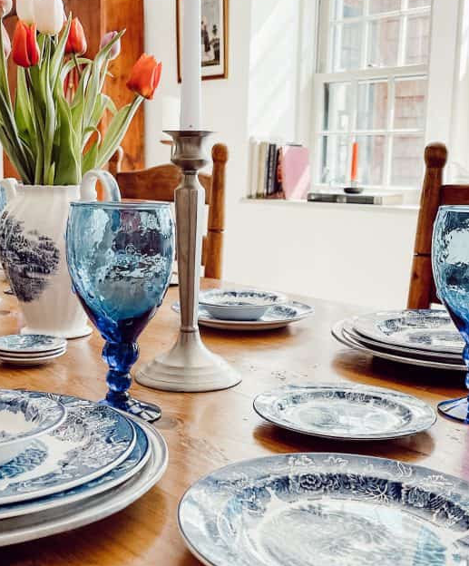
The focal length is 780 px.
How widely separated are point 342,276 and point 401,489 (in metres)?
3.00

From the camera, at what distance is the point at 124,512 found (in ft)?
1.60

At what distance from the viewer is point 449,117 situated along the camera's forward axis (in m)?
3.23

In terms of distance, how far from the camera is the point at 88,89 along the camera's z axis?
1032mm

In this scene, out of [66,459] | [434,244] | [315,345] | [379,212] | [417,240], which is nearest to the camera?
[66,459]

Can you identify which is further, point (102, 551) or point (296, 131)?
point (296, 131)

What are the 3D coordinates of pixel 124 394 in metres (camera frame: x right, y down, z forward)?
(-0.10, 0.10, 0.69)

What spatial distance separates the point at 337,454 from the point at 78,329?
0.55 meters

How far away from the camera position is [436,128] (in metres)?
3.26

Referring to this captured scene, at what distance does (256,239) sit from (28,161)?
2832 mm

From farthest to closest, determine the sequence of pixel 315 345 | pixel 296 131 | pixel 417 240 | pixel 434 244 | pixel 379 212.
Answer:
pixel 296 131 > pixel 379 212 > pixel 417 240 > pixel 315 345 > pixel 434 244

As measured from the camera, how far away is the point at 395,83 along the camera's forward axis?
353cm

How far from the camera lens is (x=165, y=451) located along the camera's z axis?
54cm

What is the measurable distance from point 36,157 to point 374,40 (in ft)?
9.66

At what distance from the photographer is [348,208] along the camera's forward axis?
3375 mm

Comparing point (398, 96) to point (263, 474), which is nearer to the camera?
point (263, 474)

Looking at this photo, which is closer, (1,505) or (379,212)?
(1,505)

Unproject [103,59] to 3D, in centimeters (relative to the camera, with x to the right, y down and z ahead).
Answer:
(-18, -30, 106)

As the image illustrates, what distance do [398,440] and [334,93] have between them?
3.38 metres

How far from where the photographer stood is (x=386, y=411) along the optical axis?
0.69 metres

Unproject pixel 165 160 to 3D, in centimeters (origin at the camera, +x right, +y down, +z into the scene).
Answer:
(-38, -67, 427)

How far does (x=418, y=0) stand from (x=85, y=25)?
1.72 meters

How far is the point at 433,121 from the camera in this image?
3265 millimetres
